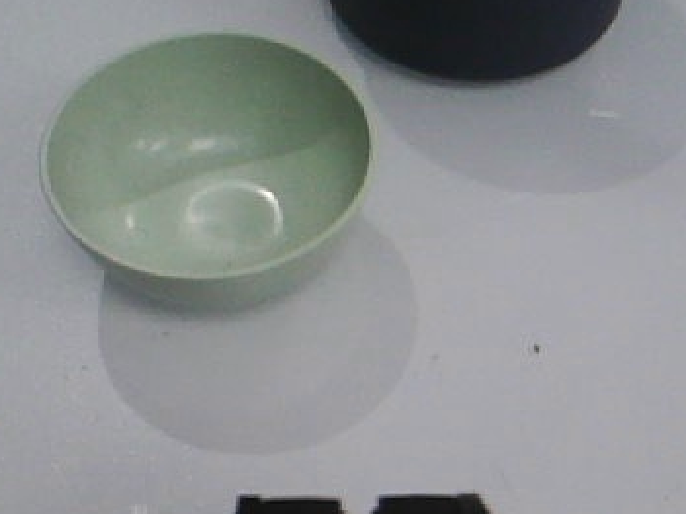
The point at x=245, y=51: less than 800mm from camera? Yes.
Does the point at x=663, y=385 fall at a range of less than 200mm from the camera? No.
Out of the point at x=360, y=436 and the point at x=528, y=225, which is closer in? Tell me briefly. The point at x=360, y=436, it seems.
